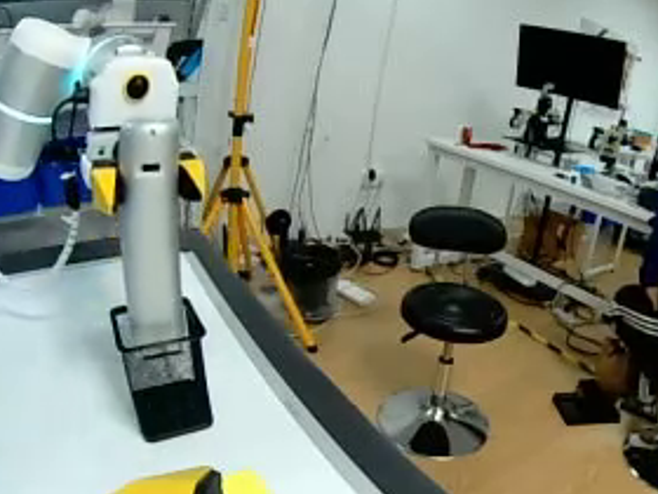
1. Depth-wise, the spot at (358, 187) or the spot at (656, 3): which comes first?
The nearer one is the spot at (358, 187).
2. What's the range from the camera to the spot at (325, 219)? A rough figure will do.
I'd say 3.1 m.
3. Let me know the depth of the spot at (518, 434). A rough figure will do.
1.5 m or so.
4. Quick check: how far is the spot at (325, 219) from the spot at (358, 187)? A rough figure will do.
Straight line: 0.3 m.
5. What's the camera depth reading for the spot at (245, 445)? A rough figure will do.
That's 0.4 m.
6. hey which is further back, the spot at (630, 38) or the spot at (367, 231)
The spot at (630, 38) sits farther back.
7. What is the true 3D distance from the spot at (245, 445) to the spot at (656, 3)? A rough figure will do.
5.8 m
